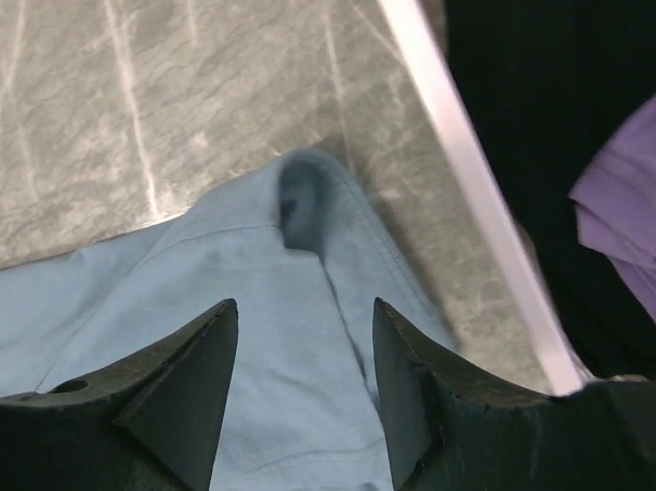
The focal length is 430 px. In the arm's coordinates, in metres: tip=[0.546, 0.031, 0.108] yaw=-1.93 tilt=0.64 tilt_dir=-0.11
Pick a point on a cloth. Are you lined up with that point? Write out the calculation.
Cloth: at (289, 240)
Where the gripper would land if lowered vertically: (340, 250)
Gap right in the image ≈ -0.028 m
Gap up in the image ≈ 0.006 m
Image right, in the arm's axes = (cos(yaw), sin(yaw)) = (cos(-1.93), sin(-1.93)) = (-0.352, -0.936)
Image up, in the arm's axes = (-sin(yaw), cos(yaw)) = (0.936, -0.352)
Move = gap right · image right + gap up · image up = -0.028 · (-0.352, -0.936) + 0.006 · (0.936, -0.352) = (0.015, 0.024) m
Target = tip + move = (0.546, 0.031) + (0.015, 0.024) = (0.561, 0.055) m
Length of the move = √(0.015² + 0.024²) = 0.028 m
Lined up (within 0.02 m)? 0.028 ≥ 0.02, so no
